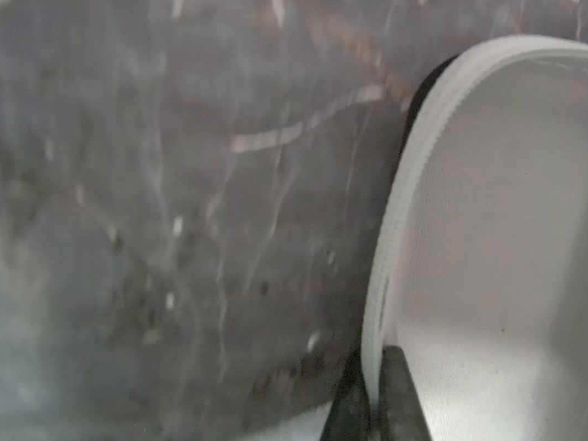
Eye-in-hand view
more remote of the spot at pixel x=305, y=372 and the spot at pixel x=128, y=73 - The spot at pixel x=305, y=372
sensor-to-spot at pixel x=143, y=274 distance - 7.9 cm
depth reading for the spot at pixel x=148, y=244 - 7.7 cm
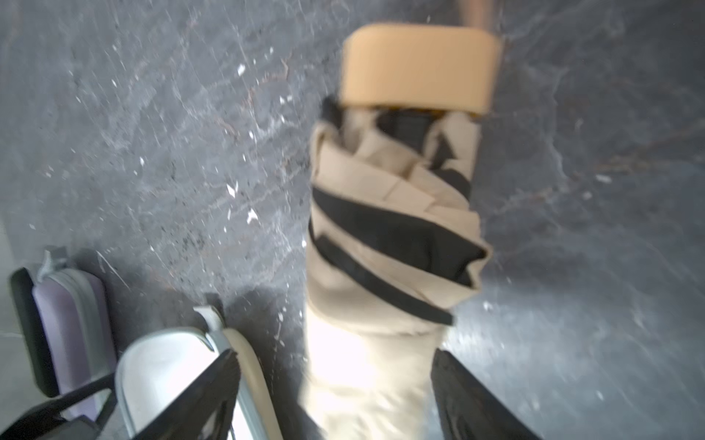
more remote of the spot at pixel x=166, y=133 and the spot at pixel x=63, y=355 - The spot at pixel x=63, y=355
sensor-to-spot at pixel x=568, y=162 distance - 10.0 cm
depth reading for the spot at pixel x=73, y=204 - 29.4 cm
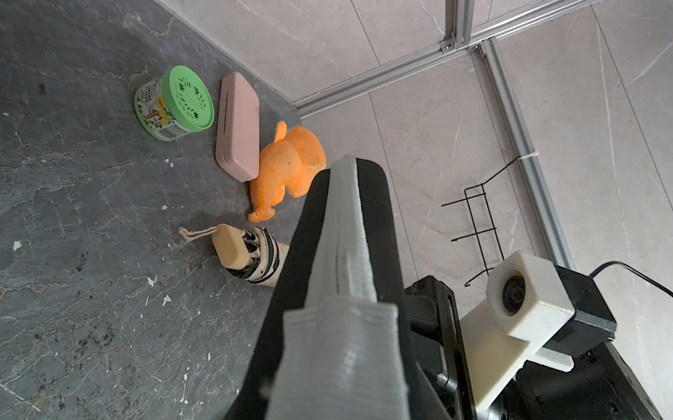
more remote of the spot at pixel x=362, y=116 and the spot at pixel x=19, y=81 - The spot at pixel x=362, y=116
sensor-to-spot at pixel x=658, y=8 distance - 67.4 cm
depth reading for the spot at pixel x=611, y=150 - 69.0 cm
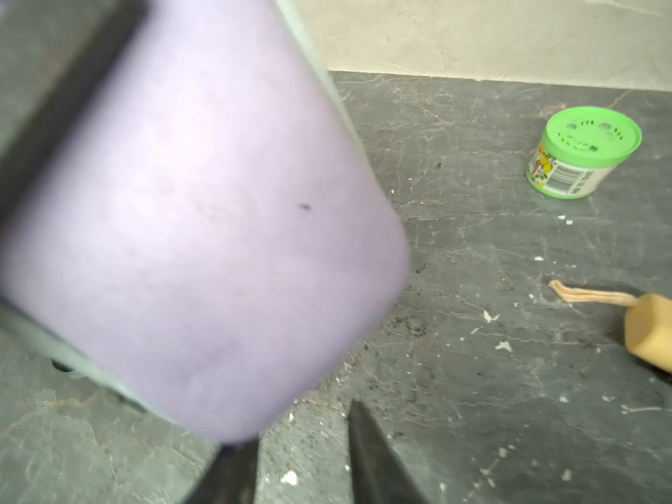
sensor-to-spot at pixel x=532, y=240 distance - 29.2 cm
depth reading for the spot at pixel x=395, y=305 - 27.4 cm
